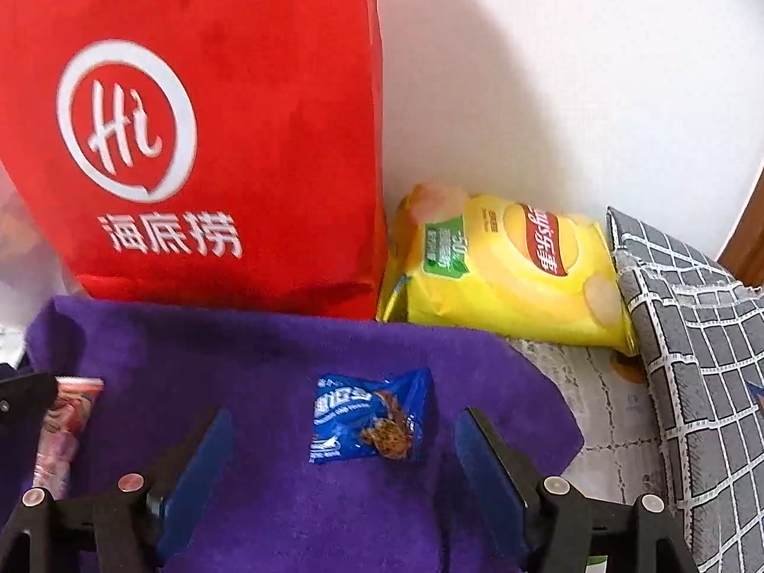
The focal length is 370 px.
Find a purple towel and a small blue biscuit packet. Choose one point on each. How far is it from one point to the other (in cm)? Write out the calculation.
Purple towel: pixel (361, 570), depth ≈ 14.3 cm
Small blue biscuit packet: pixel (361, 418), depth ≈ 18.0 cm
Offset in the image plane ≈ 6.9 cm
Depth offset = 18.0 - 14.3 = 3.7 cm
Straight-line distance = √(offset in the image plane² + depth offset²) = √(6.9² + 3.7²) = 7.8 cm
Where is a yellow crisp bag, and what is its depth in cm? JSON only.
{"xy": [489, 263], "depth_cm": 20.4}
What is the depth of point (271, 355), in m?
0.211
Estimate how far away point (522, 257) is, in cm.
20.6
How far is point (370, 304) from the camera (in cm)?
20.0
